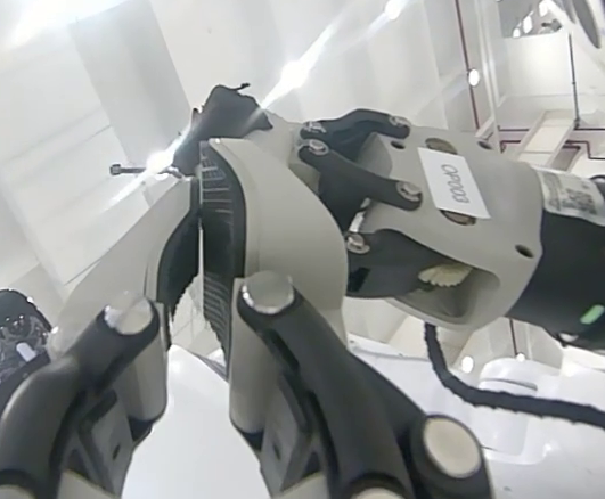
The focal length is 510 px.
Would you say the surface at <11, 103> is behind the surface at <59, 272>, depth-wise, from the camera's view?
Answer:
no
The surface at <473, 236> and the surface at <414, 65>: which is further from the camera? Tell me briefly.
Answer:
the surface at <414, 65>
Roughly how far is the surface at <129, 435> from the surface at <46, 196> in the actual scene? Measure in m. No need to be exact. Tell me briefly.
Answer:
3.1 m or so.
